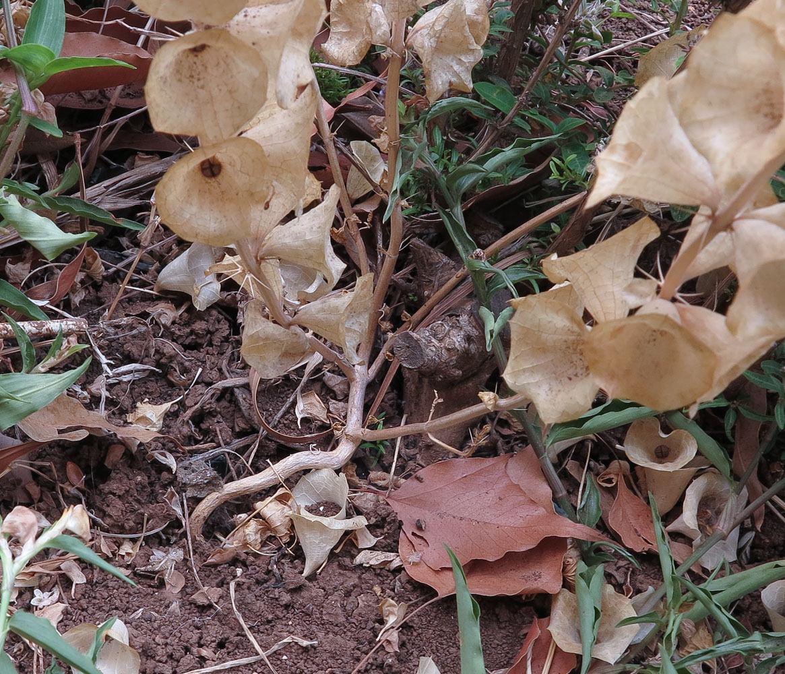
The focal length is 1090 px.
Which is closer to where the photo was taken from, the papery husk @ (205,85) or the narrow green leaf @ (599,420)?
the papery husk
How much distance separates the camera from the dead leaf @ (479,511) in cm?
around 35 cm
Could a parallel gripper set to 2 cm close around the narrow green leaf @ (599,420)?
yes
